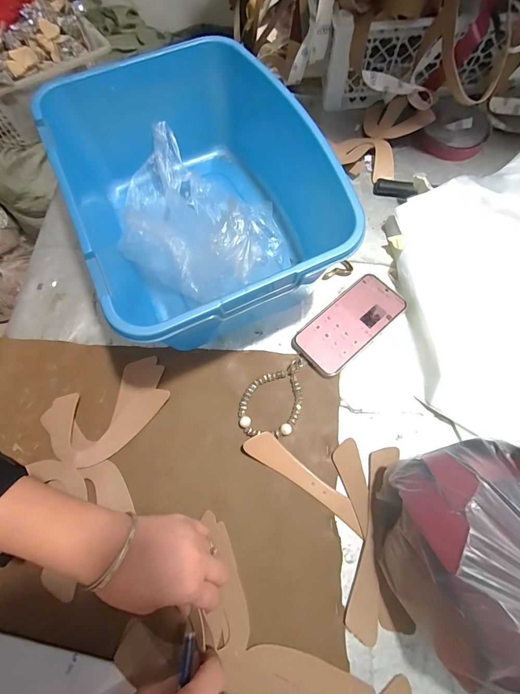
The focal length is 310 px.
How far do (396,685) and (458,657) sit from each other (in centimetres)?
11.6

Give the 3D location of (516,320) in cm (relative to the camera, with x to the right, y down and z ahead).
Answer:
(34.2, -3.5, 42.1)

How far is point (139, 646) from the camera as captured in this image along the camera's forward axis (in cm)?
32.2

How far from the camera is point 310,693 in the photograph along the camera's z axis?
0.318m

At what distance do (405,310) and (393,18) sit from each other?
0.418m

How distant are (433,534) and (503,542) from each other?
4.9cm

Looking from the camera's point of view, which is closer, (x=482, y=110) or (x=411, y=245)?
(x=411, y=245)

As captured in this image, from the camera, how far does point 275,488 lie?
0.373 metres

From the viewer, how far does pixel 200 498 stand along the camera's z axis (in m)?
0.370

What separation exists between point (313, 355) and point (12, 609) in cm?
43.3

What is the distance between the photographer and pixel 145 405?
392 millimetres

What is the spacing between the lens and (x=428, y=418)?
401 mm

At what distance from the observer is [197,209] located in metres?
0.460

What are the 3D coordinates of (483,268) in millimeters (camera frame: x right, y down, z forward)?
(316, -111, 445)

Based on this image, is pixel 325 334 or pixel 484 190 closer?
pixel 325 334

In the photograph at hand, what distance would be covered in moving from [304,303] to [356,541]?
0.296m

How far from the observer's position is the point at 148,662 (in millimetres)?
314

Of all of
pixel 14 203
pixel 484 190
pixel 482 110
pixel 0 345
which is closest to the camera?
pixel 0 345

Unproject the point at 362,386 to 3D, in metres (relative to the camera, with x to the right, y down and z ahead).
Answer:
(0.134, 0.051, 0.414)

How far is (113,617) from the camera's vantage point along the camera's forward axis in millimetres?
336

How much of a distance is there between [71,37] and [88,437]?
1187 millimetres

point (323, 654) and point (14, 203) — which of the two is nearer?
point (323, 654)

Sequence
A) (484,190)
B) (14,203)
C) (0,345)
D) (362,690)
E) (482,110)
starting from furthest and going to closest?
(14,203) → (482,110) → (484,190) → (0,345) → (362,690)
